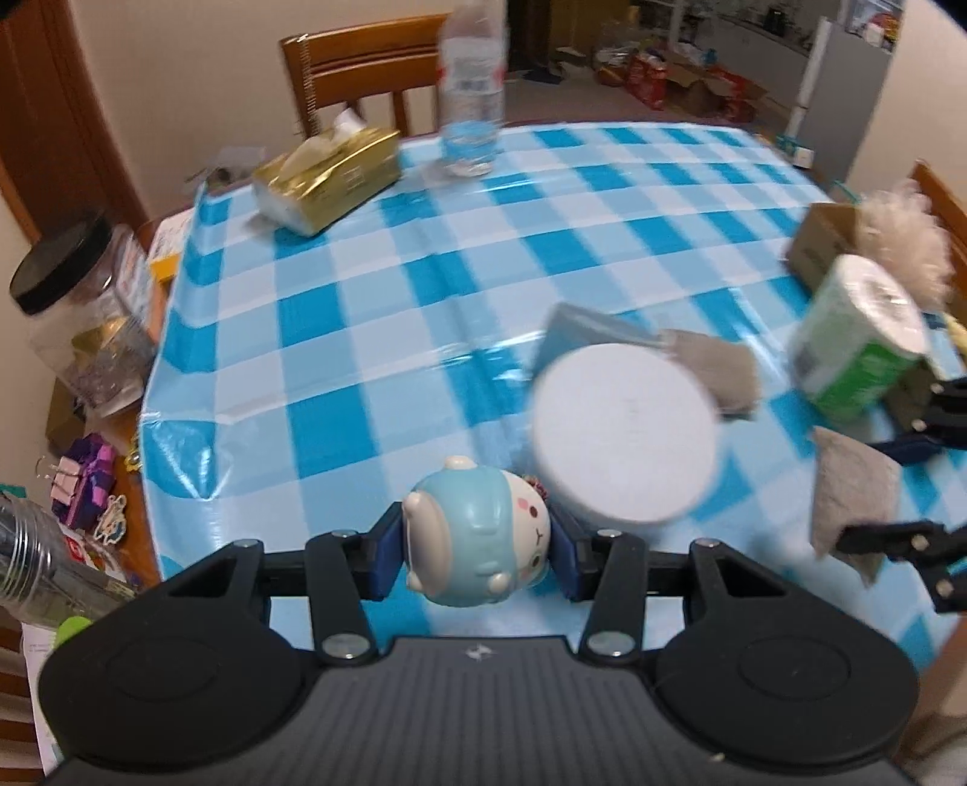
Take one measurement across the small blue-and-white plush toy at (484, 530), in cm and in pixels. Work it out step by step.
True size: about 4.4 cm
Opposite edges: (404, 535), (550, 527)
Apparent size = sqrt((550 - 404)^2 + (535 - 527)^2) = 146 px
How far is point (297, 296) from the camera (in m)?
0.347
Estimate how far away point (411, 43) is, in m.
0.620
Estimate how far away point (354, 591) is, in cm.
7.7
